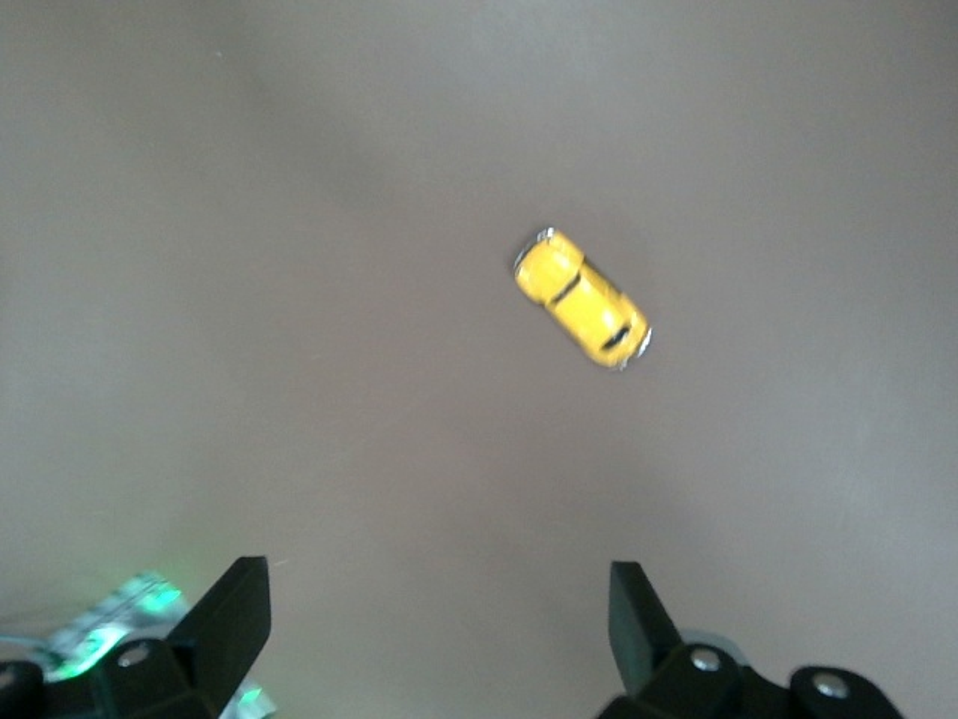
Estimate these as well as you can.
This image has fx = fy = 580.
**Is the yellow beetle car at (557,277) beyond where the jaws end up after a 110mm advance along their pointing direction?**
yes

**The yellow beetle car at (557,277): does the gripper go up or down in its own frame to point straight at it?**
In the gripper frame, the vertical direction toward the yellow beetle car at (557,277) is up.

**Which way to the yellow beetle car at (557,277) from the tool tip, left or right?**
With the gripper as reference, the yellow beetle car at (557,277) sits to the right.

